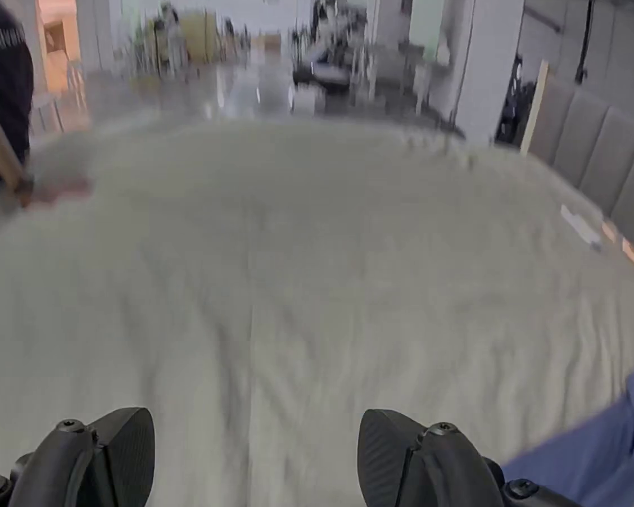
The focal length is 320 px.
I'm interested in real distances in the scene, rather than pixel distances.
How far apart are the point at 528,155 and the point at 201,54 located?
6.346 meters

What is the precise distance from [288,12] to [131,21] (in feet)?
10.414

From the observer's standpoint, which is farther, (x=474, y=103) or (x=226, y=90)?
(x=226, y=90)

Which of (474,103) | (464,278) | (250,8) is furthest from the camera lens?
(250,8)

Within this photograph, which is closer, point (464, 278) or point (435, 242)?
point (464, 278)

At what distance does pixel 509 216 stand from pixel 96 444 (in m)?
0.744

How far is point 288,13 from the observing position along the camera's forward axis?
5.097 metres

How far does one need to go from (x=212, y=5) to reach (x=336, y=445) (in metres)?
7.087

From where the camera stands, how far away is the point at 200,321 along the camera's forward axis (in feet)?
0.992

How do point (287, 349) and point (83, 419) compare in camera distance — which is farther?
point (287, 349)

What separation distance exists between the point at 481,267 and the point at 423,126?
3304 millimetres

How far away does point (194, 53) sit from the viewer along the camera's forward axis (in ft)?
17.409

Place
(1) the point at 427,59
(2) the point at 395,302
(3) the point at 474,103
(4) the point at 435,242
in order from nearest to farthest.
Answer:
(2) the point at 395,302, (4) the point at 435,242, (3) the point at 474,103, (1) the point at 427,59

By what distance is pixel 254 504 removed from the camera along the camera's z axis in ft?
0.593

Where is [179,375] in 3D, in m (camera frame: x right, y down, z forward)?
(-0.120, 0.109, 0.252)

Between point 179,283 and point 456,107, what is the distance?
3816mm

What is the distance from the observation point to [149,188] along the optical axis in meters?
0.511

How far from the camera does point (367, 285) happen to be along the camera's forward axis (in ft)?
1.258

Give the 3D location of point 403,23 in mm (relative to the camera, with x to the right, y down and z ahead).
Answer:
(1635, -3868, 4496)

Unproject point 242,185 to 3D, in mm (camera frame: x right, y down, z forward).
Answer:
(-128, -120, 543)

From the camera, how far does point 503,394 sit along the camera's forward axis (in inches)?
11.20

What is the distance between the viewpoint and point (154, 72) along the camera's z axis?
4.914 metres

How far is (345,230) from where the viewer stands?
471 millimetres
